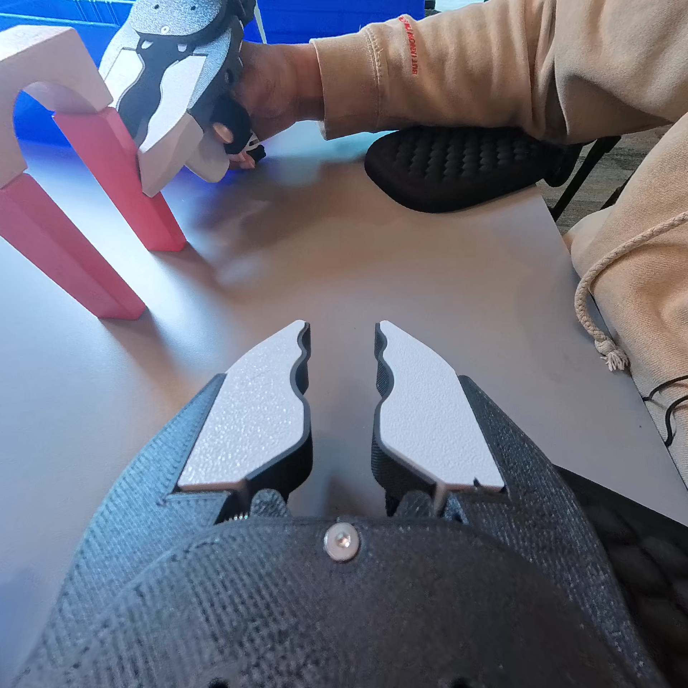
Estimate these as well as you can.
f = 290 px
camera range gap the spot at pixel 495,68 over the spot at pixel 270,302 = 55 mm
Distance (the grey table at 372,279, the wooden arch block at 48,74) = 194 mm
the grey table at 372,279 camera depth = 220 mm
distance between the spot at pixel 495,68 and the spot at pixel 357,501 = 371 mm
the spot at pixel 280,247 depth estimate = 238 mm
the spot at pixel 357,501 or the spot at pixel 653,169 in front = the spot at pixel 357,501
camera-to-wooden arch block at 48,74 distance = 132 mm
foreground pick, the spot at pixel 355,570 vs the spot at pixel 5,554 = the spot at pixel 355,570
